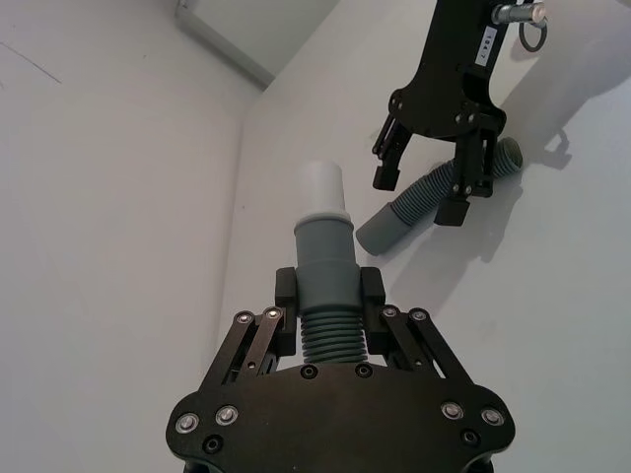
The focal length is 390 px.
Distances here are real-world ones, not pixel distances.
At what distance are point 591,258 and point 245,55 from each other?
1099 mm

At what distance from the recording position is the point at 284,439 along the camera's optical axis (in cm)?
11.0

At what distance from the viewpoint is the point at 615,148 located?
256 mm

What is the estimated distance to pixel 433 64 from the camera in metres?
0.240

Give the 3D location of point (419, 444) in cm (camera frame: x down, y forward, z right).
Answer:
(5.8, 10.8, 2.9)

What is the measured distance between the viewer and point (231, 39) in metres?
1.087

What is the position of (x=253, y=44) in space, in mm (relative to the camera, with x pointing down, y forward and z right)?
(-549, 1097, -173)

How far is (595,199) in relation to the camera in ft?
0.819

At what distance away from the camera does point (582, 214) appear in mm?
252

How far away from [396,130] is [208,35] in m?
1.013

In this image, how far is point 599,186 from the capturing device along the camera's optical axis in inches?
9.90

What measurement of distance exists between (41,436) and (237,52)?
3.389 feet

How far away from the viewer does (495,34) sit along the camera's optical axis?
0.221 metres

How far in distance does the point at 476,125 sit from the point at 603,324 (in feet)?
0.434

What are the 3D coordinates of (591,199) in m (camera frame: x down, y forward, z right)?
(-0.025, 0.252, 0.182)

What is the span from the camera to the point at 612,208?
239mm
